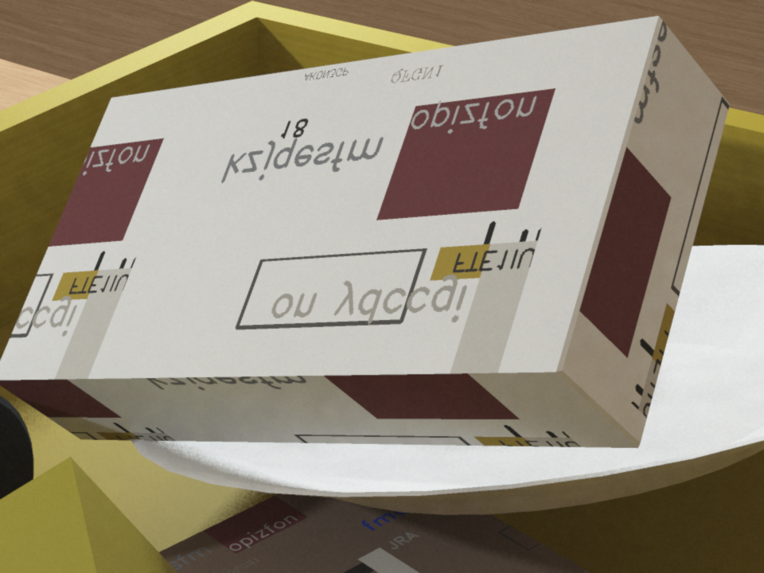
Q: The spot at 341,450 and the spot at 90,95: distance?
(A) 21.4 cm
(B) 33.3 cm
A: A
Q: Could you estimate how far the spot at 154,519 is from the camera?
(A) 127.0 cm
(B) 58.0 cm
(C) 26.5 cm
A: B
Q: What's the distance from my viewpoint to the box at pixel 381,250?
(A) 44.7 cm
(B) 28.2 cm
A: A
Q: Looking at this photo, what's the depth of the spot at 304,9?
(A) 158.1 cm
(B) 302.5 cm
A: B
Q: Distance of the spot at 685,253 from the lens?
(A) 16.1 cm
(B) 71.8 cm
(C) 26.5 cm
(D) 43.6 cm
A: D
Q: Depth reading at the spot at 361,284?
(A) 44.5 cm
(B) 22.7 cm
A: A
